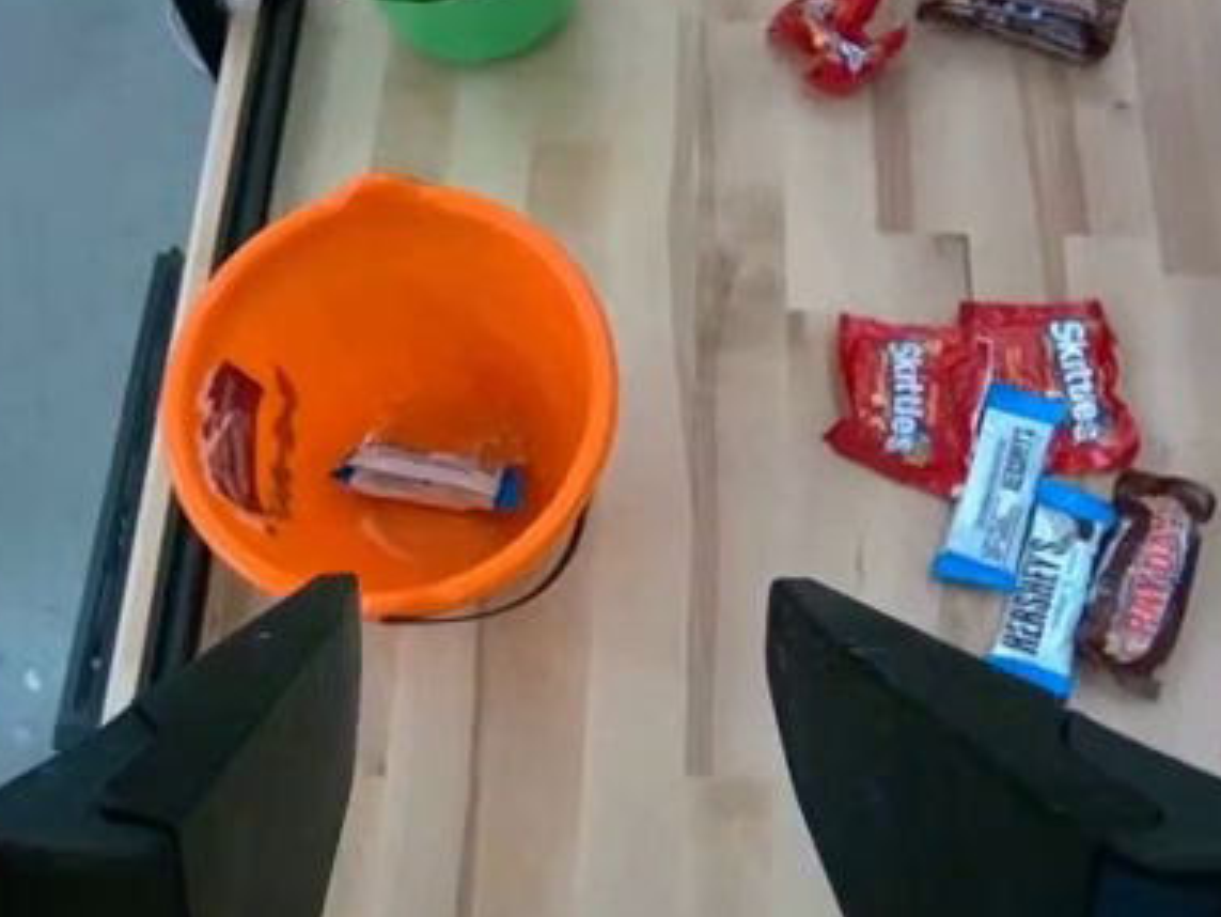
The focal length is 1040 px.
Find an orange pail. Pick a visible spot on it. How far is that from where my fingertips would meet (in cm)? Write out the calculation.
Where the fingertips would meet: pixel (570, 622), depth: about 11.0 cm
Orange pail: pixel (398, 431), depth: about 50.4 cm
Ahead = object depth - fingertip depth = 50.4 - 11.0 = 39.4 cm
Right of the fingertips: about -4.6 cm
Down from the fingertips: about -2.3 cm
Straight-line distance = sqrt(ahead^2 + right^2 + down^2) = sqrt(39.4^2 + (-4.6)^2 + (-2.3)^2) = 39.7 cm
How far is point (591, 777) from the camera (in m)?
0.457
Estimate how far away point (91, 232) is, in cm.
159.8
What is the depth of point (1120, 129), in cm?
51.9
